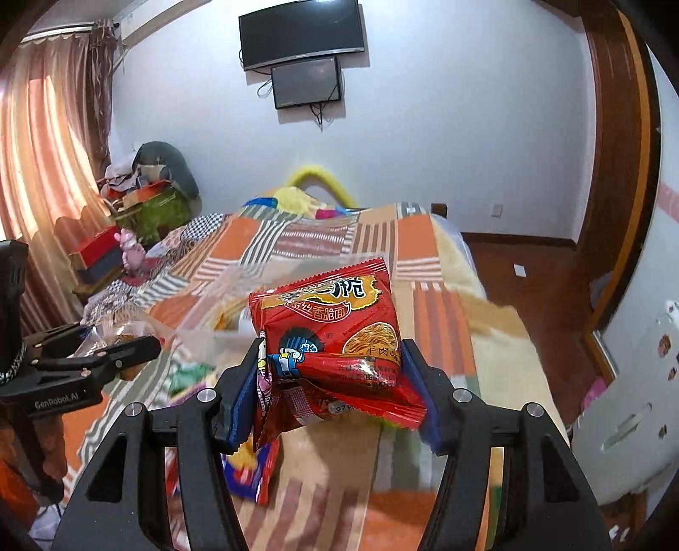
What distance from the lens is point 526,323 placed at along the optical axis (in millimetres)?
1026

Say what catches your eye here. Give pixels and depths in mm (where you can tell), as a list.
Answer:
- clear box (221,297)
- cluttered chair (157,187): 1418 mm
- colourful packet (251,471): 168 mm
- red crispy-noodle packet (335,331): 104 mm

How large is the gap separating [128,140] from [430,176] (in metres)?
2.362

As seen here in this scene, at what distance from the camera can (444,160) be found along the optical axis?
1.402 meters

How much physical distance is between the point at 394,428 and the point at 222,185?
1862 millimetres

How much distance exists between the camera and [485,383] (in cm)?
22.1

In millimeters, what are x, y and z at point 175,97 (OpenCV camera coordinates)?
(-1111, -1310, 1266)

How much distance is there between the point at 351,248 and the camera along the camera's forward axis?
672 millimetres

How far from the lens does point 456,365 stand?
0.811 feet

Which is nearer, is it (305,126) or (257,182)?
(305,126)

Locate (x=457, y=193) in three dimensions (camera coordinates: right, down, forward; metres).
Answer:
(0.829, -0.578, 1.514)

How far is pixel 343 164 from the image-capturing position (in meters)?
1.514

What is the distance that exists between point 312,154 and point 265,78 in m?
0.615

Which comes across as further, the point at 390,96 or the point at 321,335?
the point at 390,96

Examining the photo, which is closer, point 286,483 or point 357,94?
point 286,483

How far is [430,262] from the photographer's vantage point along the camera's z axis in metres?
0.559

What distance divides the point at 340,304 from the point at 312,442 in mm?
176

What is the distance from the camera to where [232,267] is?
0.689 m
